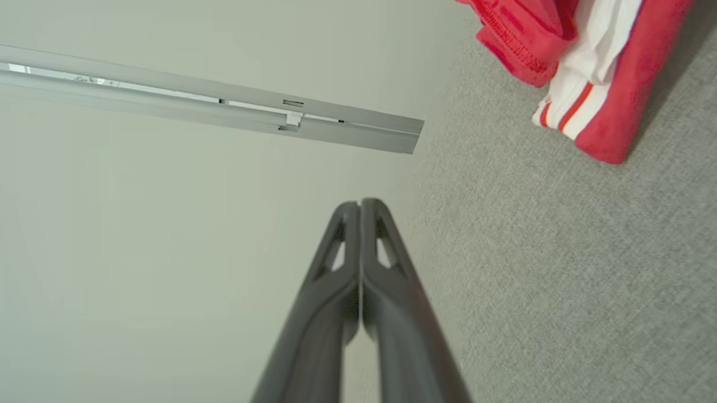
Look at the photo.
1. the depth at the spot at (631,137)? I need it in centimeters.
Looking through the camera, the spot at (631,137) is about 17.0 centimeters away.
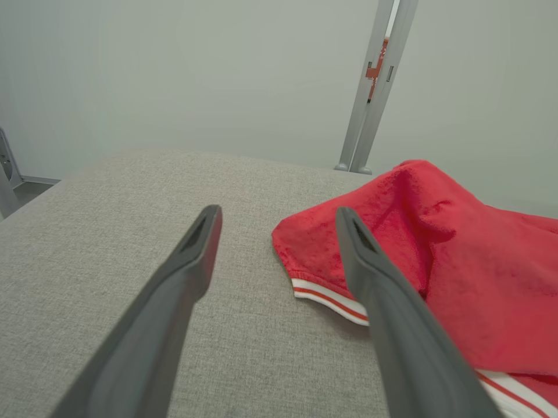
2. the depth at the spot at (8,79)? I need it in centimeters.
Looking through the camera, the spot at (8,79) is about 68.6 centimeters away.
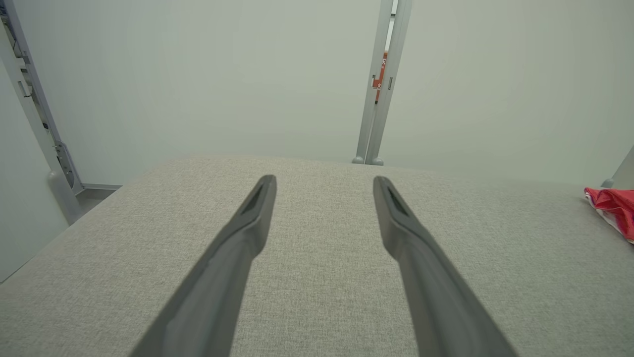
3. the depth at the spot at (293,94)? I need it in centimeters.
Looking through the camera, the spot at (293,94) is about 72.9 centimeters away.
